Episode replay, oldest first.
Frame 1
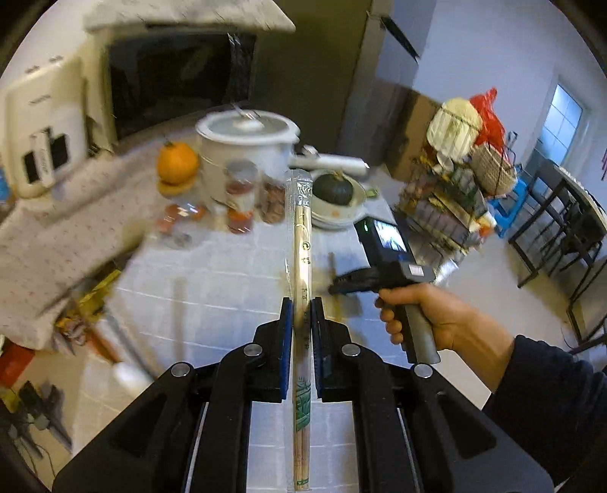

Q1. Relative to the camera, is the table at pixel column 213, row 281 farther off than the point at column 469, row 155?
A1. no

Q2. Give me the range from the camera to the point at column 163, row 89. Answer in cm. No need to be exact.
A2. 37 cm

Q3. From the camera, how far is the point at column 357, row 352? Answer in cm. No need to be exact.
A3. 8 cm

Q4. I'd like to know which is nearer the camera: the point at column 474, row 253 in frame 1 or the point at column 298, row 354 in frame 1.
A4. the point at column 298, row 354 in frame 1

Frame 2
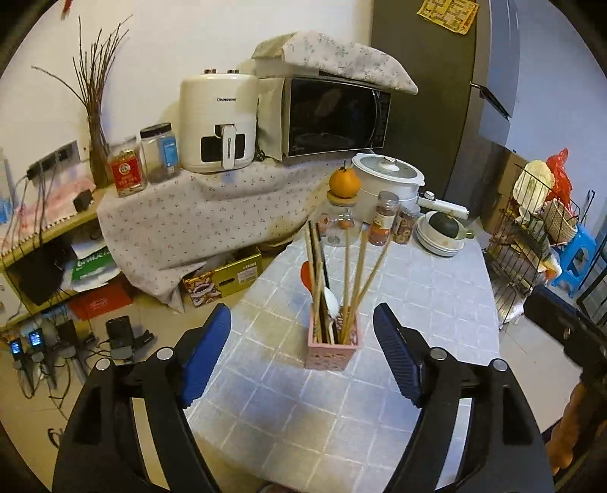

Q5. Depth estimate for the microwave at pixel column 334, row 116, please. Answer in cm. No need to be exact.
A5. 65 cm

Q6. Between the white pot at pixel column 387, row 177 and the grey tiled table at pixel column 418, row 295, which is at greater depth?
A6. the white pot

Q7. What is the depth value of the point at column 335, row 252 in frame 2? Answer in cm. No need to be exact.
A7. 61 cm

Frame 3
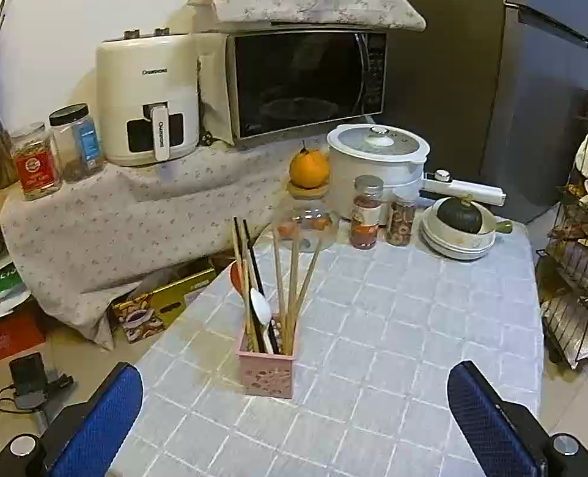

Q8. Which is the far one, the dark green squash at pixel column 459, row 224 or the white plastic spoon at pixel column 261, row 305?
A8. the dark green squash

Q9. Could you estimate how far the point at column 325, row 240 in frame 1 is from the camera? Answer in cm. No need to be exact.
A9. 52 cm

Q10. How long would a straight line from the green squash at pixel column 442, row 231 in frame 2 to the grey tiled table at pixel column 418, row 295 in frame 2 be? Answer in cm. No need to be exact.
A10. 22 cm

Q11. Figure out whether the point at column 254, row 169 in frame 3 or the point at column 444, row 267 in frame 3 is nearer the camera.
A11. the point at column 444, row 267 in frame 3

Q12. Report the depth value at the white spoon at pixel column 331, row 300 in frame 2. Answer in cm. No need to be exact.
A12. 32 cm

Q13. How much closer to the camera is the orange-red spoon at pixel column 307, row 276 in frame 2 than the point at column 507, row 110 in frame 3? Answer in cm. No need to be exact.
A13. 50 cm

